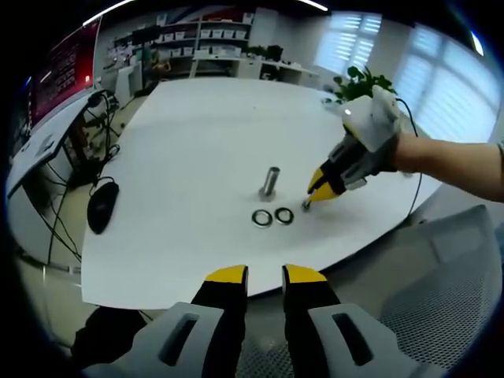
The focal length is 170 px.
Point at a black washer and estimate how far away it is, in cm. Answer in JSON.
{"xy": [280, 210], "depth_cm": 30.9}
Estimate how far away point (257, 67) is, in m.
2.485
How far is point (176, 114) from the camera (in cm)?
49.0
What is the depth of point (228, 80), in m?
0.884
